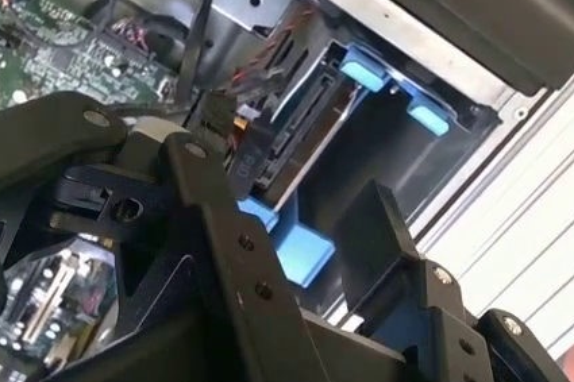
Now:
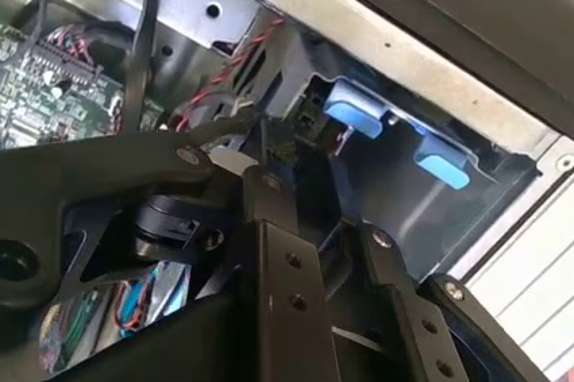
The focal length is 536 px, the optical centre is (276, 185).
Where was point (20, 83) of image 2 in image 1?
[85, 65]
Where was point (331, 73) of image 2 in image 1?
[345, 41]
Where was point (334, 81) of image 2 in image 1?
[347, 48]
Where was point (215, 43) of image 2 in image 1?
[255, 27]
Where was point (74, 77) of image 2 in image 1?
[131, 61]
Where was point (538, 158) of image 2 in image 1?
[499, 109]
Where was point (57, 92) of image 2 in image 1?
[116, 73]
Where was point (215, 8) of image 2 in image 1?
out of view
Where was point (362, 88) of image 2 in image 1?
[368, 53]
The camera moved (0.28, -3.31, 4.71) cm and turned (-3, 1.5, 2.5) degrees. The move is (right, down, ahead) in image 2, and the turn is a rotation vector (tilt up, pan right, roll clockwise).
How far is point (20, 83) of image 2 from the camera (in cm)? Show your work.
Same point in image 1: (85, 65)
Lens distortion: small
Without the rotation = (85, 65) rotated by (3, -1.5, -2.5) degrees = (61, 43)
Disparity in x = 61 - 20 = 41 px
Pixels from centre = 61 - 276 = -215 px
Depth = (focal length * move right - pixels from centre * move ahead) / disparity = (536 * 0.28 - (-215) * 4.71) / 41 = (150.08 - (-1012.65)) / 41 = 1162.73 / 41 = 28.4 cm
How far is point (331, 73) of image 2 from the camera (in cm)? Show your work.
Same point in image 1: (345, 41)
Lens distortion: small
Without the rotation = (345, 41) rotated by (3, -1.5, -2.5) degrees = (325, 8)
Disparity in y = 8 - 73 = -65 px
Pixels from centre = 8 - 185 = -177 px
Depth = (focal length * move down - pixels from centre * move ahead) / disparity = (536 * (-3.31) - (-177) * 4.71) / (-65) = (-1774.16 - (-833.67)) / (-65) = -940.49 / (-65) = 14.5 cm
